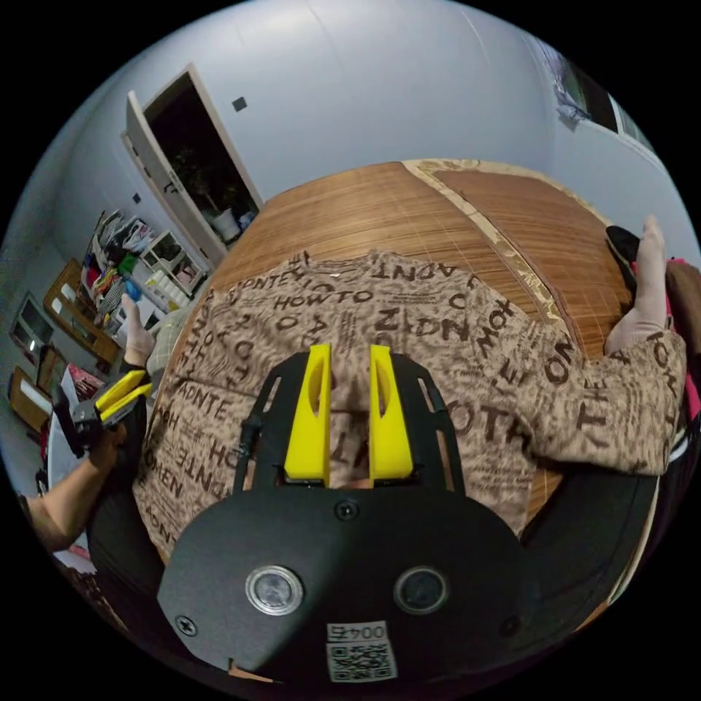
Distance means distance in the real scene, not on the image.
Q1. For the log: distance between point (355,185) and point (419,299)?
A1. 74.4 cm

Q2. What is the distance between the camera and point (434,234)?
A2. 37.4 cm

Q3. does point (355,185) exceed 130 cm in distance from the camera
Return a boolean.
A3. false

